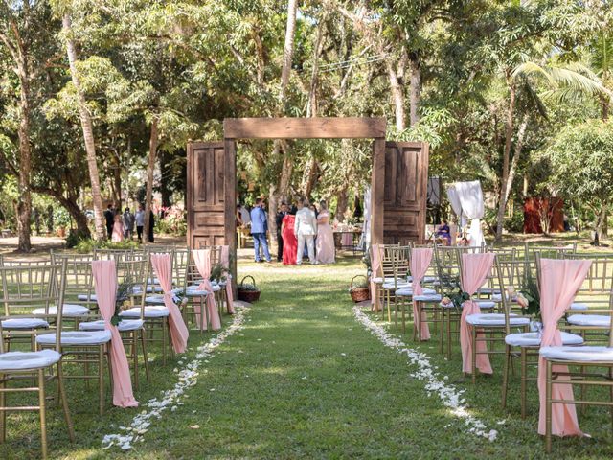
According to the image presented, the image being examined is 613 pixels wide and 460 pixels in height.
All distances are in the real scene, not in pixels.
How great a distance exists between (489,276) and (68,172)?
79.6ft

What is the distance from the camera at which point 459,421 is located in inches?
219

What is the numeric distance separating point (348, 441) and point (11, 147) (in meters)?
21.4

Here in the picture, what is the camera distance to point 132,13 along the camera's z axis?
20.4 metres

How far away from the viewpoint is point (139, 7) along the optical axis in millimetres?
20531

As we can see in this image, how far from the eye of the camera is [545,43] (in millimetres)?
26625

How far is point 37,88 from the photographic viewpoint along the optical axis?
83.6 feet

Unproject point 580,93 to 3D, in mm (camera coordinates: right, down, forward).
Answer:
(8851, -4402, 28516)

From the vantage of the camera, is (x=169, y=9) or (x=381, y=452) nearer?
(x=381, y=452)

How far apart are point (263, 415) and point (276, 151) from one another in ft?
58.4

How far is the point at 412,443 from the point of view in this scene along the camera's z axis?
509 centimetres

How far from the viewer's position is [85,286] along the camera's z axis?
7.67 metres

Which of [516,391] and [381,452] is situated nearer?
[381,452]

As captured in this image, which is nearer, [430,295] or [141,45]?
[430,295]

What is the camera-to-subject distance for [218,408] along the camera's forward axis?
602cm

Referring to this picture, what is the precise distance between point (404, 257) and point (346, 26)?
16.7 meters

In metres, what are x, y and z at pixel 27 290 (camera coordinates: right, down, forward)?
(-3.89, 0.85, 12.32)

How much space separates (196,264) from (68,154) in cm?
1912

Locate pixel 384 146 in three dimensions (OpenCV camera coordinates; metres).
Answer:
(1.19, -1.28, 13.45)

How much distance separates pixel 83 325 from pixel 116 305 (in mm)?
516

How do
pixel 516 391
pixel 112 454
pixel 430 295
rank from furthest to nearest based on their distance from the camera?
pixel 430 295 > pixel 516 391 > pixel 112 454

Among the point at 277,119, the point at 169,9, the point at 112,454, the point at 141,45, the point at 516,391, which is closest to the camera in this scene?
the point at 112,454

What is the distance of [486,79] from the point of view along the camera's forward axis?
67.5 ft
